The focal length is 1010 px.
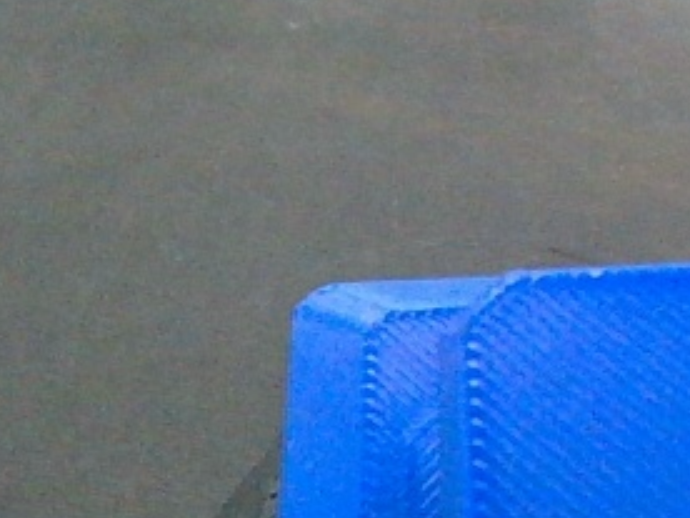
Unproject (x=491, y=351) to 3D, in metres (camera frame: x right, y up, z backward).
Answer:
(0.010, -0.006, -0.067)

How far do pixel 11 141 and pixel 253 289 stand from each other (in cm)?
19.0

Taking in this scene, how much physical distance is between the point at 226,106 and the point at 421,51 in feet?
0.445

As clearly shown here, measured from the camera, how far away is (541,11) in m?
0.701

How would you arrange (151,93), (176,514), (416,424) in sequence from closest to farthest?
(416,424) → (176,514) → (151,93)

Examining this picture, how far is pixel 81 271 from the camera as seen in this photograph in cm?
48.0

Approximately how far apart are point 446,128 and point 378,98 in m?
0.051

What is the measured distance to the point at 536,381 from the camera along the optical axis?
6.6cm

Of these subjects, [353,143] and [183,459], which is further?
[353,143]

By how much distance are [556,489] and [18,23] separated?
688 mm

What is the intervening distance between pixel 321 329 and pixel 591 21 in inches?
26.08

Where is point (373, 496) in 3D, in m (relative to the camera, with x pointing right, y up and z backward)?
(0.002, -0.015, -0.067)

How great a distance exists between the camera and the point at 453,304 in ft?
0.231

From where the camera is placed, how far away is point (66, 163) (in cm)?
55.2

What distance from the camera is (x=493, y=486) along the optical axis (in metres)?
0.063

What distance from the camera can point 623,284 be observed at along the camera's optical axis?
6.9 cm

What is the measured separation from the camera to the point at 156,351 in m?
0.436

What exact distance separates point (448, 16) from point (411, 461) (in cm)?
65.6

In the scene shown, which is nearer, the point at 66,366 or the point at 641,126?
the point at 66,366

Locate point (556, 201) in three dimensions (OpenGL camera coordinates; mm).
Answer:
(109, 30, -514)

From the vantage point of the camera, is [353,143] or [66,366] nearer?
[66,366]

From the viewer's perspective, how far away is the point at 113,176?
0.542 meters

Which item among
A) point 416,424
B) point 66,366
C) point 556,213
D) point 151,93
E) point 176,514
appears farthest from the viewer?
point 151,93
